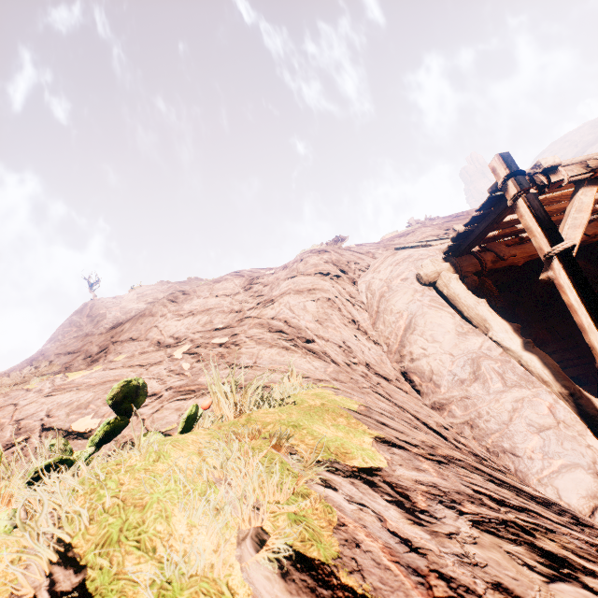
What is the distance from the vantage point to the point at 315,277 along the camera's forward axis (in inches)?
296

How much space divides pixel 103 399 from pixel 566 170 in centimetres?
739

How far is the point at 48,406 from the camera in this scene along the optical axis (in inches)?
186

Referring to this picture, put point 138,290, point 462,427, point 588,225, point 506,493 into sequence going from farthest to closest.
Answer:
point 138,290 > point 588,225 > point 462,427 > point 506,493

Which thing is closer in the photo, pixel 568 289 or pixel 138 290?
pixel 568 289

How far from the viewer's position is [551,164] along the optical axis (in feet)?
13.2

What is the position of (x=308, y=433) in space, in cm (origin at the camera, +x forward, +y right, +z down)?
(148, 5, 66)

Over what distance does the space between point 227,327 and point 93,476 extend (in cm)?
592

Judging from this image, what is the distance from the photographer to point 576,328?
26.5ft

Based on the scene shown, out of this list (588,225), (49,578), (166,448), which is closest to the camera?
(49,578)

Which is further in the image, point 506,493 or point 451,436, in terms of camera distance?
point 451,436

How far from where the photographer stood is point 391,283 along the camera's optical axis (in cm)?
633

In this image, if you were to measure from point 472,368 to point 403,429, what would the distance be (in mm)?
2879

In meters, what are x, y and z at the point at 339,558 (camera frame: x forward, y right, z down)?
(0.81, 0.11, 0.70)

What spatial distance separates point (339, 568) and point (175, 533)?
1.43 ft

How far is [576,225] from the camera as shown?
157 inches

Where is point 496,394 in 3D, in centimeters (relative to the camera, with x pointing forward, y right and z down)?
(403, 266, 129)

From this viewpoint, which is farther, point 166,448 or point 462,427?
point 462,427

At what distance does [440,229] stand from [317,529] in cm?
1044

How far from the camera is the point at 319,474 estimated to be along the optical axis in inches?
46.0

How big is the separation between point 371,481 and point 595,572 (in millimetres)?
683

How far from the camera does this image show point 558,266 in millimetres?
3625

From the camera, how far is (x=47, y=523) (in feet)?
2.64
